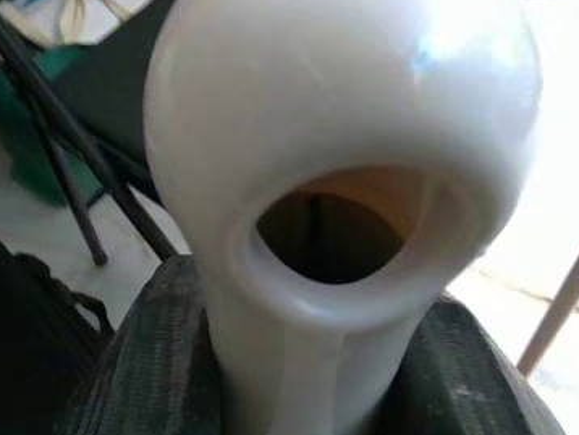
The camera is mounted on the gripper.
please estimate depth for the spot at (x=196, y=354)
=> The camera is 6.8 centimetres from the spot at (x=196, y=354).
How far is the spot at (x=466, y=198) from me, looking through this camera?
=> Roughly 5.8 centimetres.
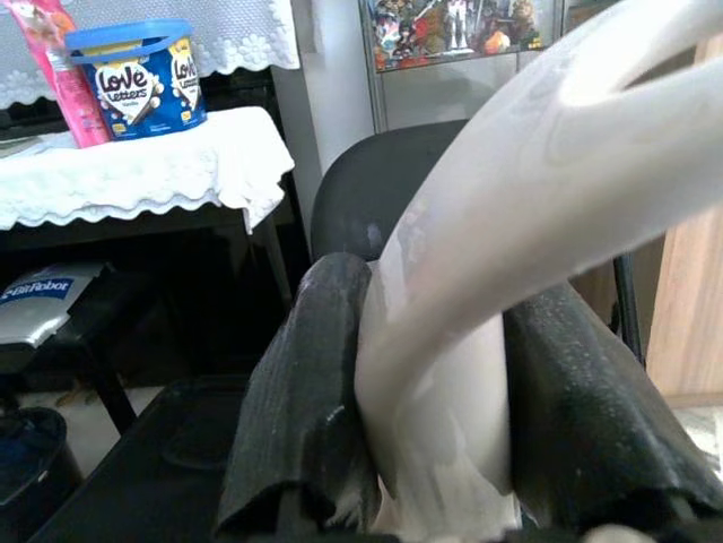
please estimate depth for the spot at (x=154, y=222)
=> The camera is 78.1 centimetres from the spot at (x=154, y=222).
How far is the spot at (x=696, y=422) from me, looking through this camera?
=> Roughly 102.4 centimetres.
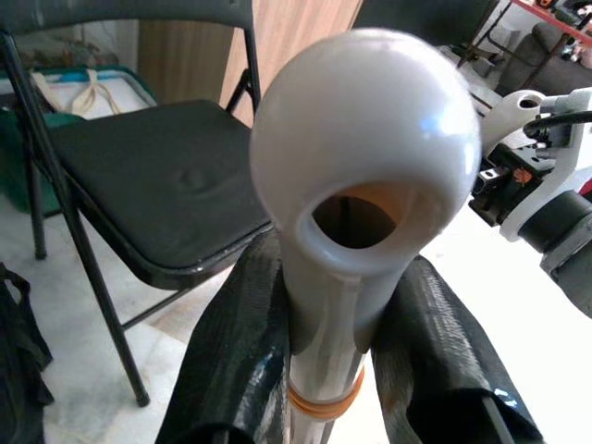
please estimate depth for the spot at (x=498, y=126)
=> The camera is 24.9 centimetres from the spot at (x=498, y=126).
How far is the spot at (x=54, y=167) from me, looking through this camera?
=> Roughly 53.4 centimetres.
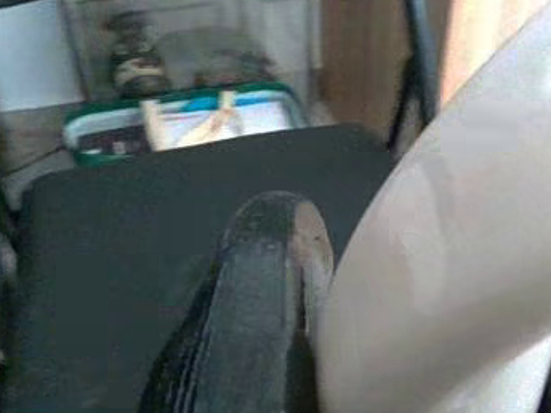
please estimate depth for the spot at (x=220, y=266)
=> The camera is 7.2 centimetres from the spot at (x=220, y=266).
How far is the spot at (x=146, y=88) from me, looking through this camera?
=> Roughly 125.2 centimetres.
